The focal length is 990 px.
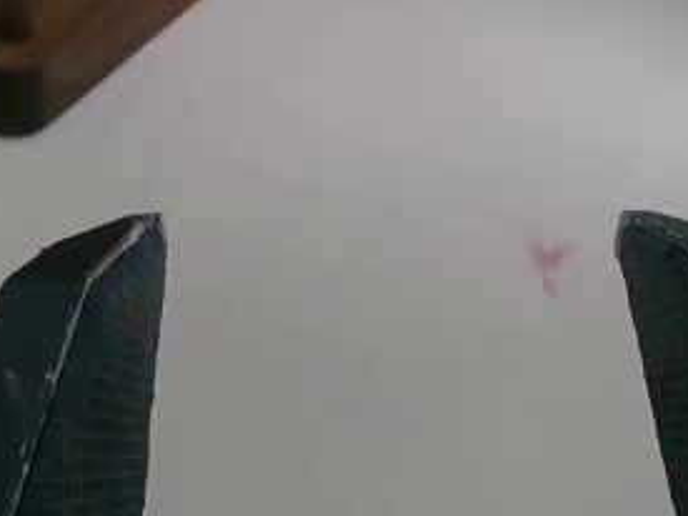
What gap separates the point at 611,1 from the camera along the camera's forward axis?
1.025 feet

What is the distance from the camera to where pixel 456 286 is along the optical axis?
0.707 ft

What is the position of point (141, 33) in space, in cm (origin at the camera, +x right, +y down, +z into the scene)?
(-5.4, -5.9, 25.6)

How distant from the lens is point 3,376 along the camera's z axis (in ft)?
0.230

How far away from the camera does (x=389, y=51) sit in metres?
0.276

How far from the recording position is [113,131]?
0.234 meters

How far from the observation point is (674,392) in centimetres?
9.5

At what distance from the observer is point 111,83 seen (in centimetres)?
24.6

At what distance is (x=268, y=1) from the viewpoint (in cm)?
28.4

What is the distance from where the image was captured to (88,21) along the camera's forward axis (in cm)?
23.3
